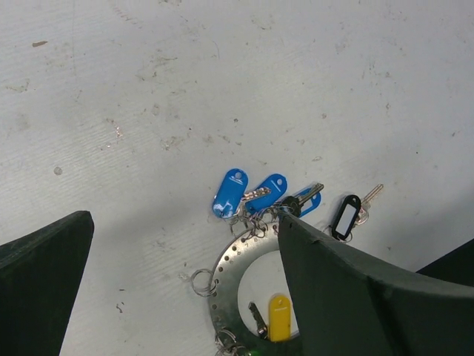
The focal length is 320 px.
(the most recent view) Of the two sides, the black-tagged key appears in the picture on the right.
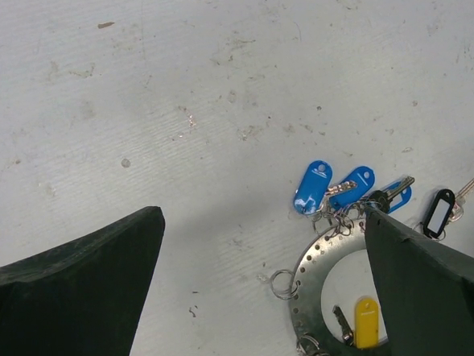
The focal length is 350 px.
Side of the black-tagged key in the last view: right.
